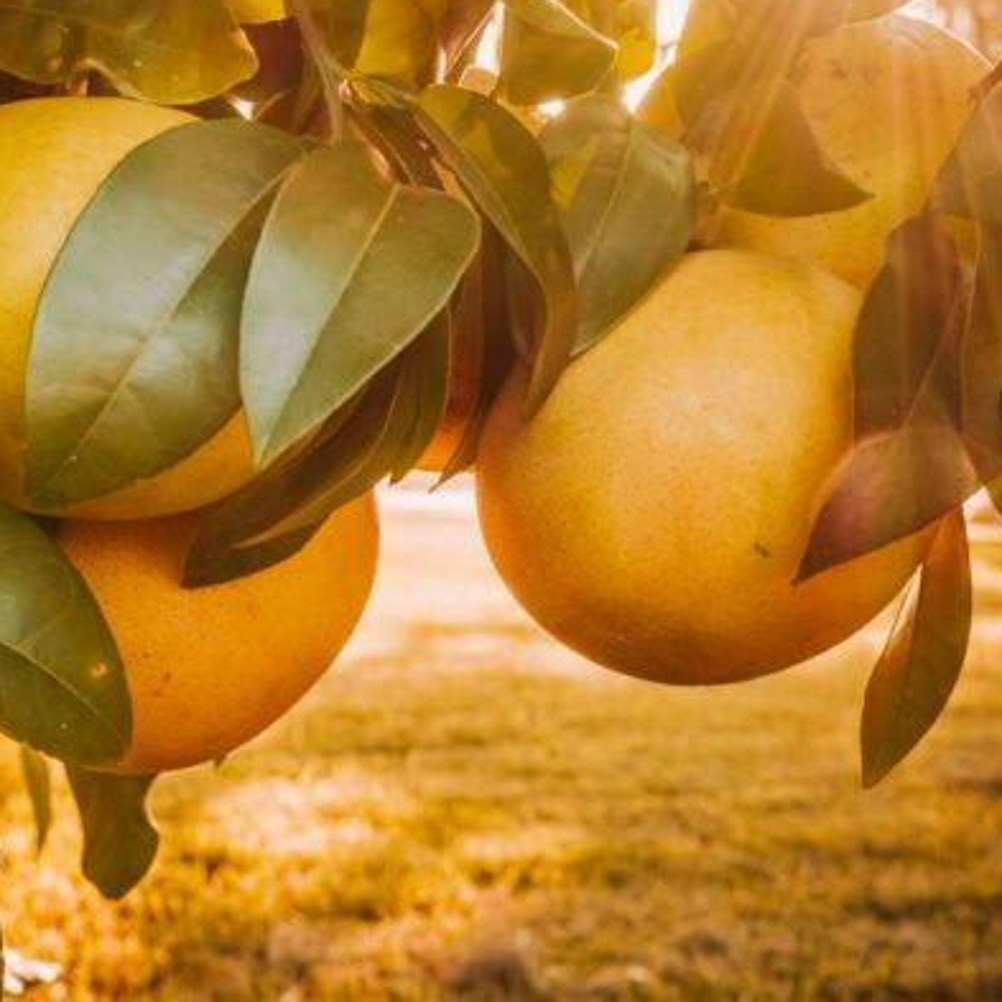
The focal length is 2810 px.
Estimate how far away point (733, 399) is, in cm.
66.0
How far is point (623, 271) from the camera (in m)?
0.648
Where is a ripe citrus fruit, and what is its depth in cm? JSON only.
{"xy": [689, 480], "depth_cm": 65.9}
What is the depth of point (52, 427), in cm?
55.5
